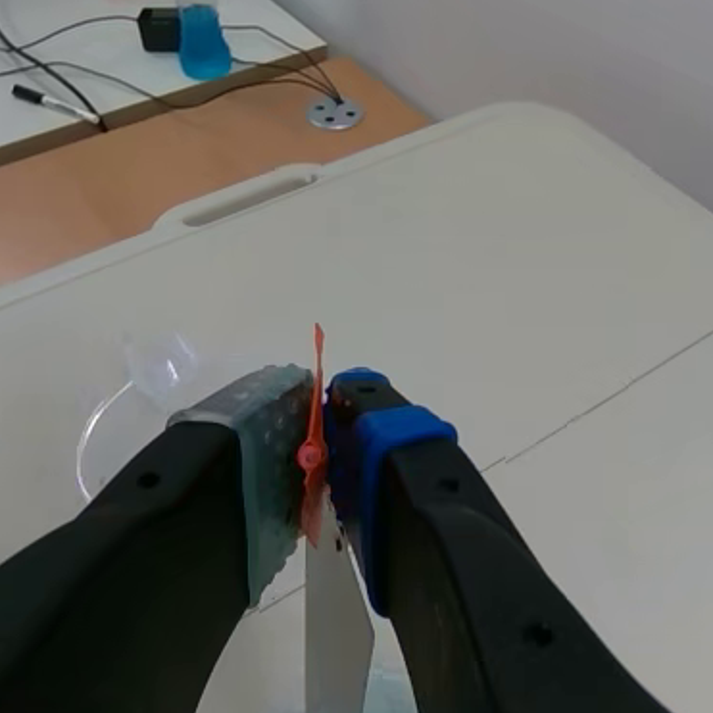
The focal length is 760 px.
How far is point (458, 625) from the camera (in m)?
0.070
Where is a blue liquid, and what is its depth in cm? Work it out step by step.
Position in the image: (204, 56)
Edges: (205, 6), (205, 79)
Apparent size = 79 − 6 = 73 px
Actual size ≈ 8.9 cm
Depth = focal length × actual size ÷ apparent size = 760 × 8.9 ÷ 73 = 92.7 cm
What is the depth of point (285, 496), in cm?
12.0
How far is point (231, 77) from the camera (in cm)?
100.3
